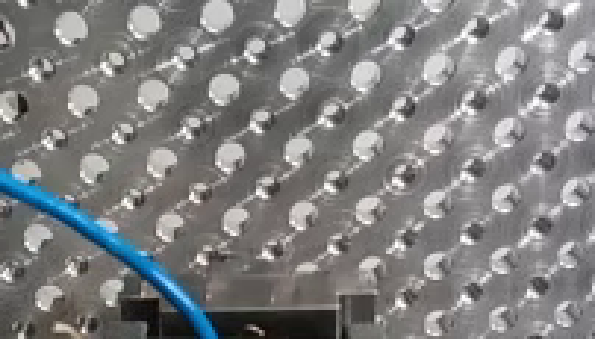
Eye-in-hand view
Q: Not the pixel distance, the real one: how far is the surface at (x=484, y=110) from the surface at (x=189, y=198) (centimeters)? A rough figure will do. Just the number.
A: 9
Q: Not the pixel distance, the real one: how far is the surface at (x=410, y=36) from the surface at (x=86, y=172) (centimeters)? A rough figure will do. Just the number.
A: 10
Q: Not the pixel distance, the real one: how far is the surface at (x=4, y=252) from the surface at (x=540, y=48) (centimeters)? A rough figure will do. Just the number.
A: 17
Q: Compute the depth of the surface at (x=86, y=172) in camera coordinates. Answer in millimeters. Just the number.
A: 257
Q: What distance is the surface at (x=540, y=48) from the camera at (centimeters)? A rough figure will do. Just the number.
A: 26
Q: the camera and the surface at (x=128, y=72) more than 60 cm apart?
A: No
